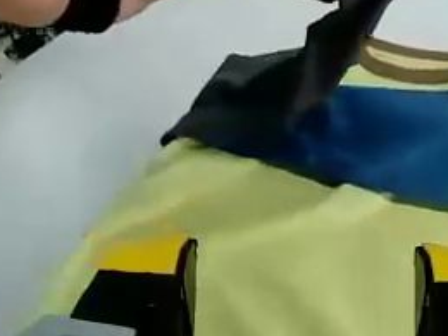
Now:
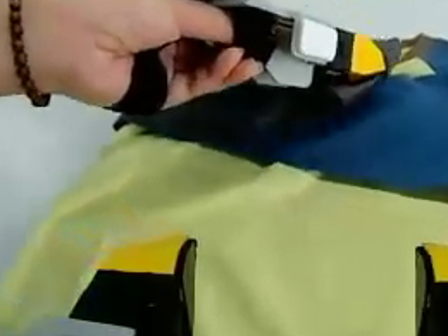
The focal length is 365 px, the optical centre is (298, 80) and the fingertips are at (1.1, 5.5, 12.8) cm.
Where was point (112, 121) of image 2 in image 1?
[159, 133]
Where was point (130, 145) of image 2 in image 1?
[181, 161]
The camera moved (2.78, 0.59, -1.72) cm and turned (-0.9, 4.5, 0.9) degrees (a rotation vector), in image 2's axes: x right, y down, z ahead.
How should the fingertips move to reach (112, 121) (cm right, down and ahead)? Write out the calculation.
Same point in image 1: (159, 133)
Lens distortion: too large to triangulate
Estimated depth ≈ 30.3 cm
Right of the camera ≈ -17.1 cm
Down from the camera ≈ 3.8 cm
From the fingertips = (right, down, depth) - fingertips = (-17.1, 3.8, 30.3) - (1.1, 5.5, 12.8) = (-18.2, -1.7, 17.5) cm
If I closed now, would that point be between the fingertips? no
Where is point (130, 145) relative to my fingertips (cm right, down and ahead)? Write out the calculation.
Same point in image 1: (181, 161)
Lens distortion: too large to triangulate
Estimated depth ≈ 27.2 cm
Right of the camera ≈ -13.8 cm
Down from the camera ≈ 5.3 cm
From the fingertips = (right, down, depth) - fingertips = (-13.8, 5.3, 27.2) - (1.1, 5.5, 12.8) = (-14.9, -0.2, 14.4) cm
If I closed now, would that point be between the fingertips? no
